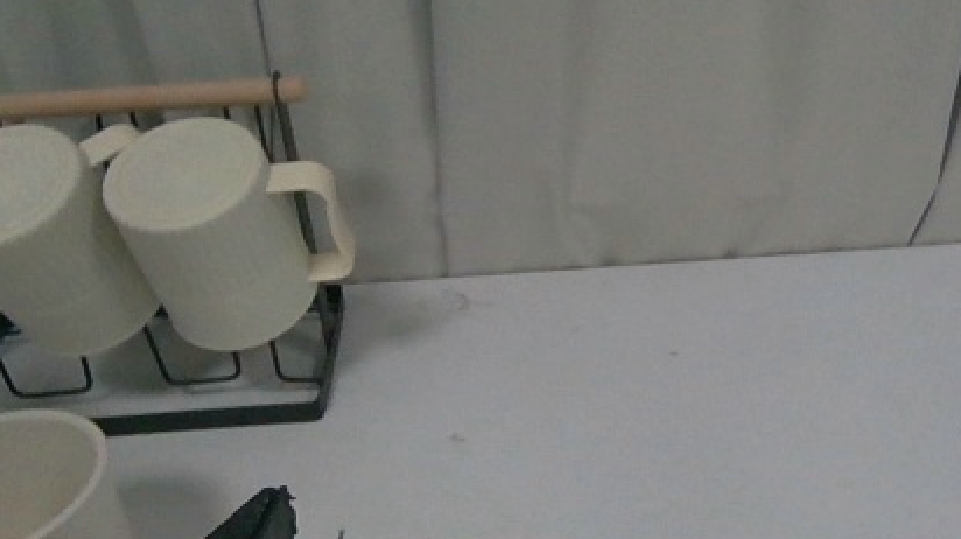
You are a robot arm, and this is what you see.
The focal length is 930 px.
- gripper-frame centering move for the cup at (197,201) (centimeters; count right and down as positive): [-17.5, 11.0]
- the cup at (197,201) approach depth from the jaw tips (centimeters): 31.0
